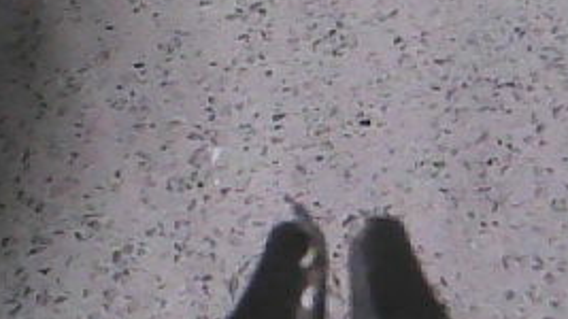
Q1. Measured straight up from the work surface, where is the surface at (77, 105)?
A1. 0.0 inches

